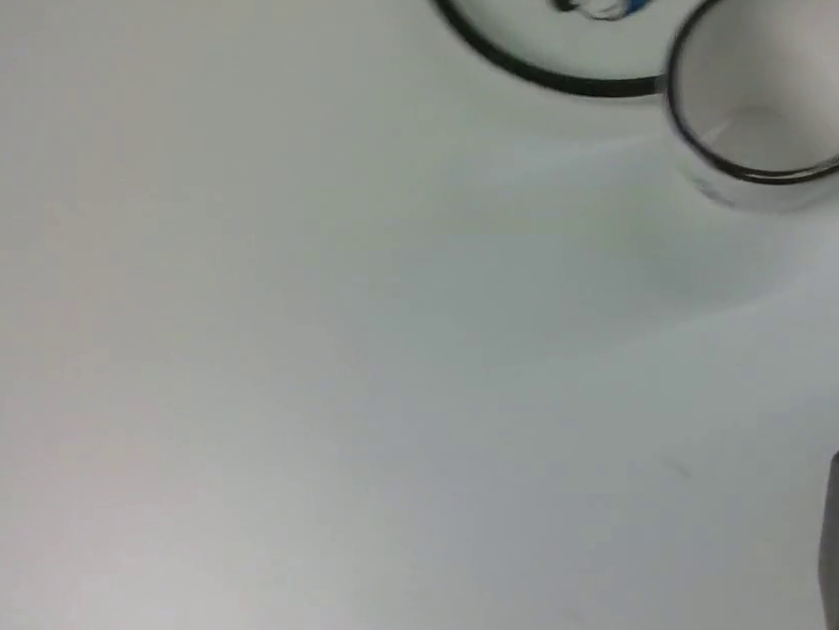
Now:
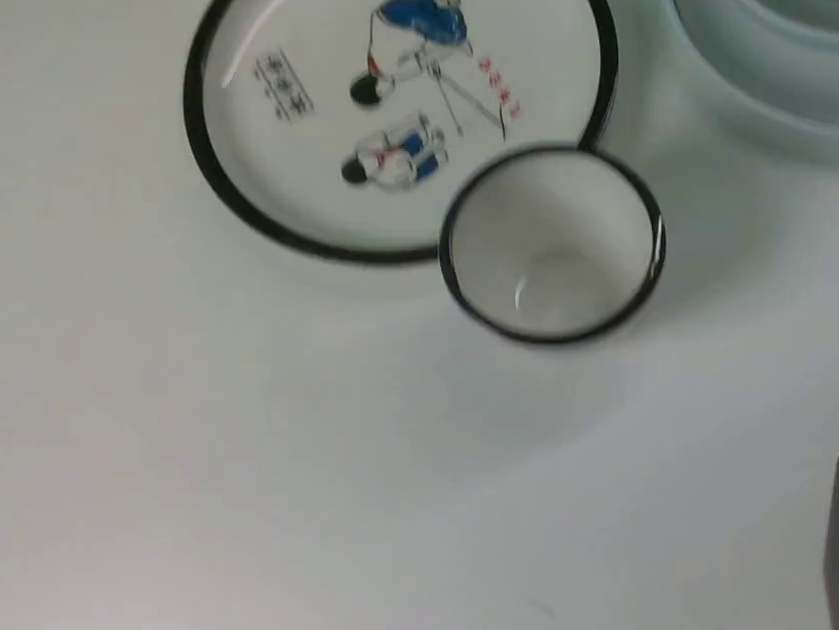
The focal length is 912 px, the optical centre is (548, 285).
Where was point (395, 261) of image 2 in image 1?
[593, 95]
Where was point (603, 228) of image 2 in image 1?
[832, 71]
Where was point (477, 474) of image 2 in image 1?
[648, 311]
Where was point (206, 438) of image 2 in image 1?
[388, 235]
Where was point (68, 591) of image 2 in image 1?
[242, 356]
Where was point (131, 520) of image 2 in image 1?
[308, 300]
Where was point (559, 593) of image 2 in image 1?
[716, 437]
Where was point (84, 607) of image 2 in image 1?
[256, 373]
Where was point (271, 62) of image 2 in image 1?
out of view
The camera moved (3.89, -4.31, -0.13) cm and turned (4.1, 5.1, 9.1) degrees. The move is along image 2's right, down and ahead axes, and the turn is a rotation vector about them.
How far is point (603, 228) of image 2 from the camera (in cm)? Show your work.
Same point in image 1: (832, 71)
Lens distortion: small
With the camera's turn undone = (832, 71) rotated by (-4.1, -5.1, -9.1) degrees = (711, 108)
Disparity in y = 108 - 228 = -120 px
Pixels from centre = 108 - 285 = -177 px
Depth = (focal length * move down - pixels from centre * move ahead) / disparity = (912 * (-4.31) - (-177) * (-0.13)) / (-120) = (-3930.72 - 23.01) / (-120) = -3953.73 / (-120) = 32.9 cm
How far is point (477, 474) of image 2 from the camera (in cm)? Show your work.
Same point in image 1: (648, 311)
Lens distortion: small
With the camera's turn undone = (648, 311) rotated by (-4.1, -5.1, -9.1) degrees = (575, 366)
Disparity in y = 366 - 474 = -108 px
Pixels from centre = 366 - 285 = 81 px
Depth = (focal length * move down - pixels from centre * move ahead) / disparity = (912 * (-4.31) - 81 * (-0.13)) / (-108) = (-3930.72 - (-10.53)) / (-108) = -3920.19 / (-108) = 36.3 cm
